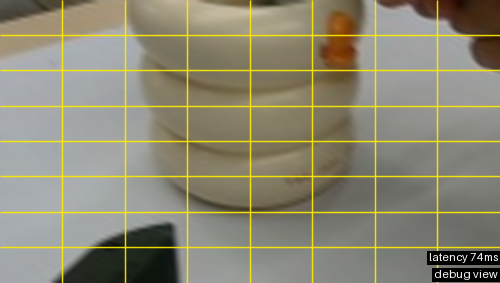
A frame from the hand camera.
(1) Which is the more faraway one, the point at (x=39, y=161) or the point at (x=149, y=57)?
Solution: The point at (x=39, y=161).
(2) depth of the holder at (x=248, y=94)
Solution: 27.1 centimetres.
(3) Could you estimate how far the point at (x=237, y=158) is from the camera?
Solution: 29.0 centimetres.
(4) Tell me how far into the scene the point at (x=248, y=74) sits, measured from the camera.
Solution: 26.1 centimetres.
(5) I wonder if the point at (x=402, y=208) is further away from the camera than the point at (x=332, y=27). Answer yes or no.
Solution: Yes.
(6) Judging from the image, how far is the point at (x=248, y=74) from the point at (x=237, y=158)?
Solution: 4.6 centimetres.
